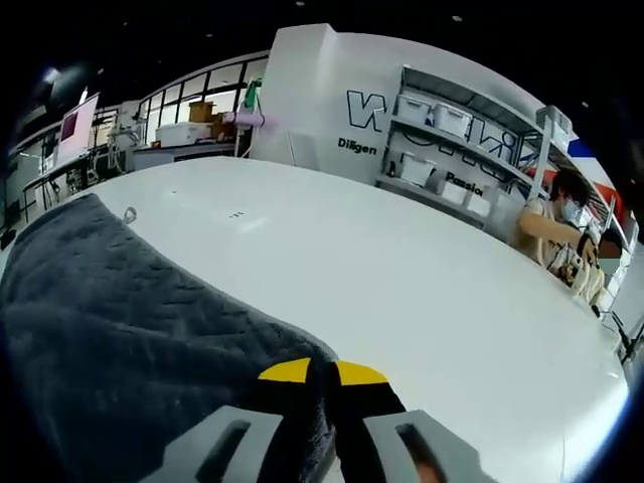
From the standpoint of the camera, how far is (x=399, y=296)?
0.672 feet

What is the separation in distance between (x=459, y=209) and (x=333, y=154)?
154.2 centimetres

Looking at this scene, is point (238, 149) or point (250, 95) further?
point (238, 149)

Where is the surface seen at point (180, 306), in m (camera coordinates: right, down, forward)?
(-0.099, 0.034, 0.122)

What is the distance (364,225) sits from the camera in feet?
1.186

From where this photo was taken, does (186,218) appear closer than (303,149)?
Yes

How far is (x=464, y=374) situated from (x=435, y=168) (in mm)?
2459

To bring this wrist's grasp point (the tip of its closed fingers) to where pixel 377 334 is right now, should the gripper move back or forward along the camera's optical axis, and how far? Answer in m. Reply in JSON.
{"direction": "forward", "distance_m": 0.030}

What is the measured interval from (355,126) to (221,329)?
256.1 cm

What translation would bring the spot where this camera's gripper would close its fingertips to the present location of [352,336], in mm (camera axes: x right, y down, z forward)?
(11, 4, 24)

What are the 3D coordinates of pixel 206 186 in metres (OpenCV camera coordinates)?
(-0.263, -0.162, 0.413)

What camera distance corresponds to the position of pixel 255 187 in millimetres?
448

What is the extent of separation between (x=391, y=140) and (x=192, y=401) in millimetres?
2527

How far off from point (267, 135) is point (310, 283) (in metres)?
2.661

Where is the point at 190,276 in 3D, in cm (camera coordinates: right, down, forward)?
(-11.9, 1.7, 16.5)

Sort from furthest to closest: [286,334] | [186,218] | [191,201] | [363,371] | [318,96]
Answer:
[318,96] > [191,201] > [186,218] > [286,334] > [363,371]

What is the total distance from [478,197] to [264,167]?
181.4cm

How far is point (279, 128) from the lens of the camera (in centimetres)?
220.6

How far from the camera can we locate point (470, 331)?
172mm

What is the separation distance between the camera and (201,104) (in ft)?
5.929

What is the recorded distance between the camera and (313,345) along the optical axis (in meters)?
0.126

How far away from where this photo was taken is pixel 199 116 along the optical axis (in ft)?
6.220

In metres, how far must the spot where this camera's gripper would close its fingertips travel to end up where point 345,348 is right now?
0.017

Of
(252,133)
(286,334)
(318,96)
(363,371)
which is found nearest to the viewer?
(363,371)

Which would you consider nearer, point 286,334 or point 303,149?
point 286,334

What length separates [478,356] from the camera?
0.470ft

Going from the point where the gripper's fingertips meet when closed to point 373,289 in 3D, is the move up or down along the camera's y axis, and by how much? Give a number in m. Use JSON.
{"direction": "up", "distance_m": 0.024}
